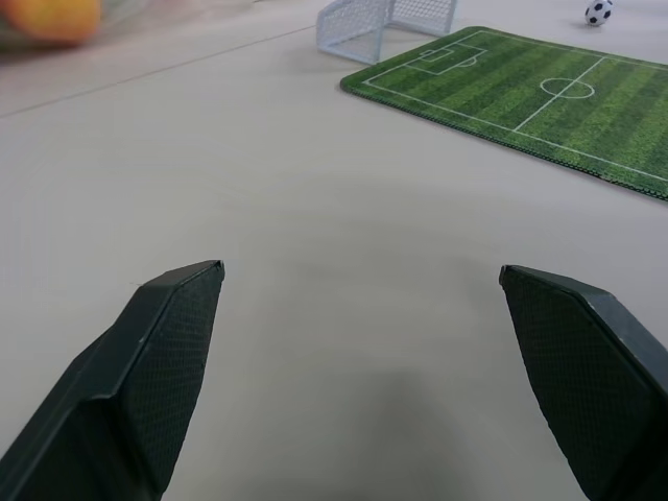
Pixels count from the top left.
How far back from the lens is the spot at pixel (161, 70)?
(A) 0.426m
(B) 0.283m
B
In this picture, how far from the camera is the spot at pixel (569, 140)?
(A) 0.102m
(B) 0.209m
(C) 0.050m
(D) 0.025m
B
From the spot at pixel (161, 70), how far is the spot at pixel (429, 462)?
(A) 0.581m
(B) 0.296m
B
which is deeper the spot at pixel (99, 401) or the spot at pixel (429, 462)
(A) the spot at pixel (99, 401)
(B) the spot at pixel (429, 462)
B
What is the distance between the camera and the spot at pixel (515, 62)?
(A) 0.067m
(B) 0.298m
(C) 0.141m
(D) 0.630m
B
